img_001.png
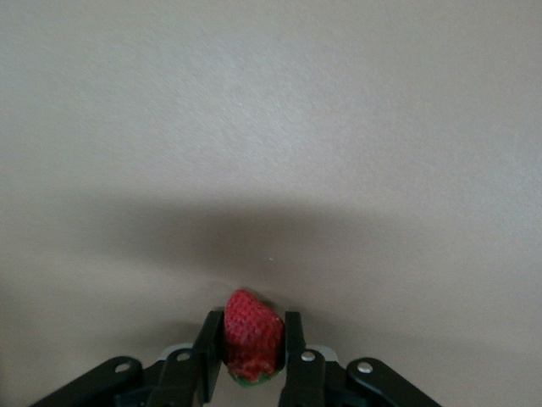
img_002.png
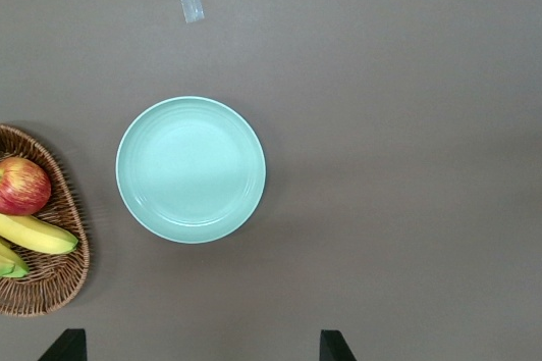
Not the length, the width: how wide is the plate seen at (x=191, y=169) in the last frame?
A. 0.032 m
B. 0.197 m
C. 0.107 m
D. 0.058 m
B
